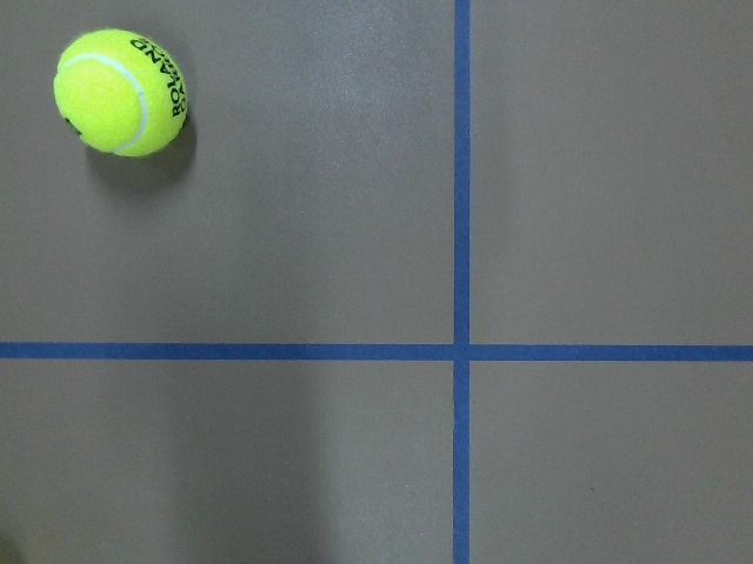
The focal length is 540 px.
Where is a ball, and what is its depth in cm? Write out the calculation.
Position in the image: (119, 87)
Endpoints: (106, 152), (136, 33)
Apparent size = sqrt((136 - 106)^2 + (152 - 33)^2) = 123 px
Actual size: about 6.6 cm
Distance from the camera = focal length * actual size / apparent size = 540 * 6.6 / 123 = 29.0 cm
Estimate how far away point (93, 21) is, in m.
0.345
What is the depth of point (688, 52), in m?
0.356
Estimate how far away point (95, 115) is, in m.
0.285
